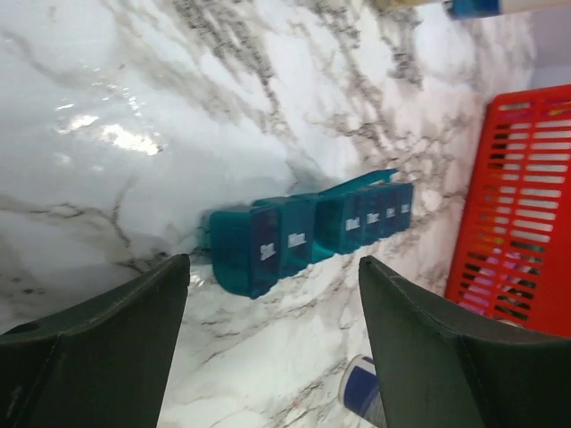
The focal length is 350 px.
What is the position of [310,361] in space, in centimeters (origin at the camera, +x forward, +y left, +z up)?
(26.7, -1.7, -11.0)

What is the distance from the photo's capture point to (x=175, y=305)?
0.130 metres

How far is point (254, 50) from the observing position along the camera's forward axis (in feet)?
0.551

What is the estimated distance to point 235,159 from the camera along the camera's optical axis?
0.173 m

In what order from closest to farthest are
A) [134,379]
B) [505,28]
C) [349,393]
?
[134,379], [349,393], [505,28]

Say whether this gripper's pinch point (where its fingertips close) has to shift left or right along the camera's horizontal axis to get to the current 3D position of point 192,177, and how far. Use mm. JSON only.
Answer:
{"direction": "left", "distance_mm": 36}

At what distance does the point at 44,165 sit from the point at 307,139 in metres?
0.138

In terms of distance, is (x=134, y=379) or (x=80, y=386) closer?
(x=80, y=386)

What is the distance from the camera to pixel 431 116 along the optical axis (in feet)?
1.172

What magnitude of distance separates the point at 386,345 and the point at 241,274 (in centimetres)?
7.0

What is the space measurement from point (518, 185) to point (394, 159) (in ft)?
0.906

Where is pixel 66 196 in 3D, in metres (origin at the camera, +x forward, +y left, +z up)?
(0.119, 0.076, 0.007)

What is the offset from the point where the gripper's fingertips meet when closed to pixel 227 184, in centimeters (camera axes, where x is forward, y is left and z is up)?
(2.2, 2.3, 3.5)

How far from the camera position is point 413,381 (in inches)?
3.33

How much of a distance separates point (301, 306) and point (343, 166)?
4.04 inches

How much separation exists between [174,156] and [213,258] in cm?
4.7

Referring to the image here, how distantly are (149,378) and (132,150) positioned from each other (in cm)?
8.2

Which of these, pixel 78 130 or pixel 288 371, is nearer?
pixel 78 130

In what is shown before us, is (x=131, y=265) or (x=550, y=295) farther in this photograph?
(x=550, y=295)

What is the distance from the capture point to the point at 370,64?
0.250 meters

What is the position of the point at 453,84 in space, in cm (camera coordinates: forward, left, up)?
(39.2, -18.8, 15.2)

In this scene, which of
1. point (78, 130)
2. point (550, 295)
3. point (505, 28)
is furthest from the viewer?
point (505, 28)

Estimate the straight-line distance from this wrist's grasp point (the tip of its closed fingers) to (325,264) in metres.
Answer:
0.112

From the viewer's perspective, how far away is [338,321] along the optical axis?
28.9 cm

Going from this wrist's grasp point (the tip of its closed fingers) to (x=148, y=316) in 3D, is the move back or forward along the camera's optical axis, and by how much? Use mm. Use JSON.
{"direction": "back", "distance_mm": 44}

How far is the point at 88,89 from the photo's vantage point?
118 mm

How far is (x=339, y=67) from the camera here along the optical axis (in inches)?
8.74
